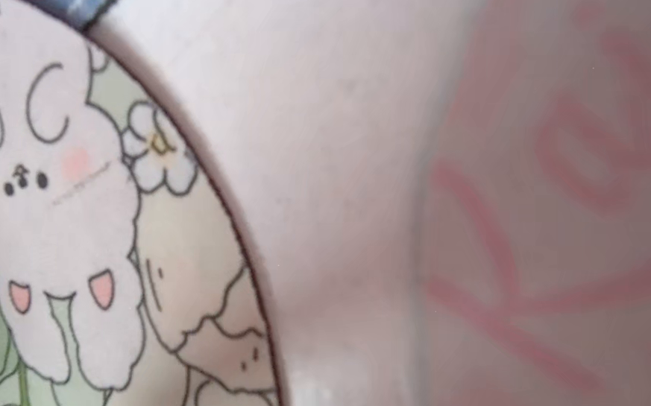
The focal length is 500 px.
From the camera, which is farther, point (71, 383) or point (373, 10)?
point (71, 383)

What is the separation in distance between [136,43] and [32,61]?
25 millimetres

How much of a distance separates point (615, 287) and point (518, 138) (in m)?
0.02

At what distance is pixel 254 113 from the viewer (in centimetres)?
8.6

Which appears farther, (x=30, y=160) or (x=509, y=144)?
(x=30, y=160)

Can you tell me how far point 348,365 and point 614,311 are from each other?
3.5cm

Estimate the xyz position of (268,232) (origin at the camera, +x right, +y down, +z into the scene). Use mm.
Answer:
(-10, 5, 88)

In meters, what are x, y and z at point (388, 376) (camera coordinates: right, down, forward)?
(0.009, 0.026, 0.084)

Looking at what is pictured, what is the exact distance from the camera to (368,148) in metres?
0.08

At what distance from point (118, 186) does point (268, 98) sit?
33 millimetres

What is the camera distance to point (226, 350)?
0.09 m

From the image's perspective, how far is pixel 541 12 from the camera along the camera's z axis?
0.246 feet

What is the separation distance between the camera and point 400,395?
0.275 feet

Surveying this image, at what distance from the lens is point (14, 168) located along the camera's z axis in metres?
0.10

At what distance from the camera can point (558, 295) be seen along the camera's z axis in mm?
77

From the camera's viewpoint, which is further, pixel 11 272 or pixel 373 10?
pixel 11 272

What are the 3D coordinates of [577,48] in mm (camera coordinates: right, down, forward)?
(28, -17, 74)

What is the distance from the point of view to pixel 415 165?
0.263 feet

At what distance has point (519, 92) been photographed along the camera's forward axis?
0.250 feet
